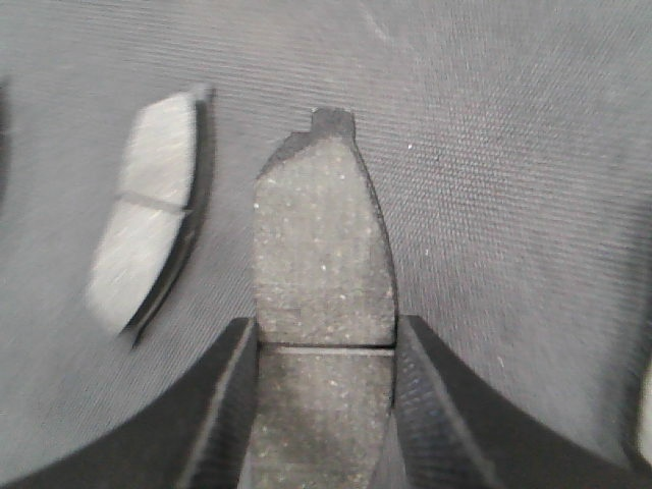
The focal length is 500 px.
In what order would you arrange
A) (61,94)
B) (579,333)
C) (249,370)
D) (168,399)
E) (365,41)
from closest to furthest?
1. (168,399)
2. (249,370)
3. (579,333)
4. (365,41)
5. (61,94)

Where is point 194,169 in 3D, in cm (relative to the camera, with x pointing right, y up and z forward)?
(-5.5, 2.4, 21.3)

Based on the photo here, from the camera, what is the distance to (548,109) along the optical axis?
0.187 m

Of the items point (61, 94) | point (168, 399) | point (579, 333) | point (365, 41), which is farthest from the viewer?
point (61, 94)

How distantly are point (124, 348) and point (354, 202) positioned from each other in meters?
0.154

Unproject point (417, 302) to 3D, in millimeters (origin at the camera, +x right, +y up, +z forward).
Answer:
(35, -29, 192)

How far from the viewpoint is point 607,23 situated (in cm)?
18.6

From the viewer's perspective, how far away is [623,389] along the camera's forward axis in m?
0.170

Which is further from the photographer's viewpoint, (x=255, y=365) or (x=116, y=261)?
(x=116, y=261)

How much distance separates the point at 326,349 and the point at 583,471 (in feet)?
0.208

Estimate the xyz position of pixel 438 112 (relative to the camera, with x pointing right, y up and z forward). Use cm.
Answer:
(4.4, 4.4, 19.8)

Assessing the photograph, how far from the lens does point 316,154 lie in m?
0.119

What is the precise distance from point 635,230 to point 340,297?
0.385ft

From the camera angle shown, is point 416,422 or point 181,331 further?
point 181,331

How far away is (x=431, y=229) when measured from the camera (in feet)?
0.633

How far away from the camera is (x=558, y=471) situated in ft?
0.207

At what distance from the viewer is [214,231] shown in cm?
21.9

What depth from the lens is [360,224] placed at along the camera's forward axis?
0.119 m

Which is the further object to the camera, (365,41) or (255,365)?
(365,41)

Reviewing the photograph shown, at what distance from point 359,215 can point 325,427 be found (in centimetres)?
5.0

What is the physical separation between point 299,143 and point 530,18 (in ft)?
0.408

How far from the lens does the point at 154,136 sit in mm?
223
